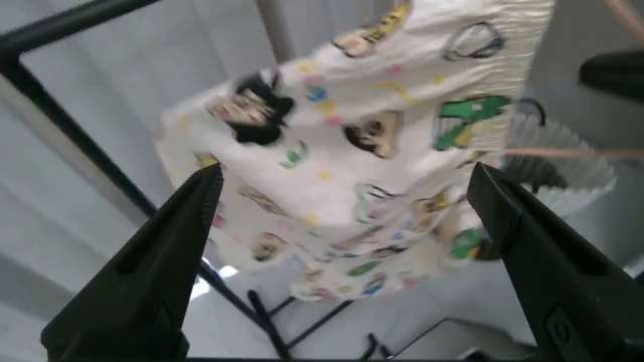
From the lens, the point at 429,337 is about 1.10 metres away.
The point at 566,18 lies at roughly 1.33 metres from the camera.
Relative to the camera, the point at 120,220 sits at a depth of 1.01 metres.
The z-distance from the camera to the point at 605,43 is 1.26 metres.
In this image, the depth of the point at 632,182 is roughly 1.32 metres.
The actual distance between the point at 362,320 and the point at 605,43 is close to 1.42 metres.
